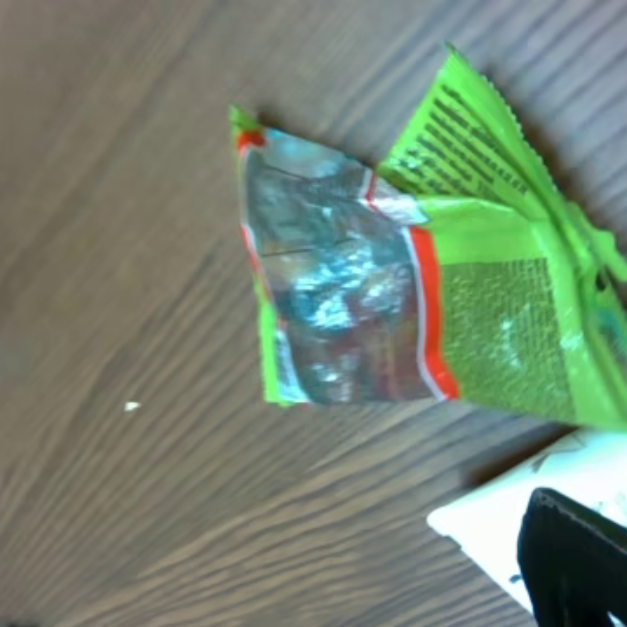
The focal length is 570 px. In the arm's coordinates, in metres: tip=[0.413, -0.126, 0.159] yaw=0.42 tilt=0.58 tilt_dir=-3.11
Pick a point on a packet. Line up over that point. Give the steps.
Packet: at (436, 270)
Spot straight below the gripper: (443, 332)
Offset right in the image ≈ -0.005 m
Offset up in the image ≈ 0.023 m
Image right, in the arm's axes = (cos(yaw), sin(yaw)) = (cos(0.42), sin(0.42)) = (0.913, 0.408)
Image up, in the arm's axes = (-sin(yaw), cos(yaw)) = (-0.408, 0.913)
Move = offset right × image right + offset up × image up = -0.005 × (0.913, 0.408) + 0.023 × (-0.408, 0.913) = (-0.014, 0.019) m
Goal = tip + move = (0.413, -0.126) + (-0.014, 0.019) = (0.399, -0.107) m
Length of the move = √((-0.014)² + 0.019²) = 0.024 m
Lined up already (within 0.02 m)? 0.024 ≥ 0.02, so no
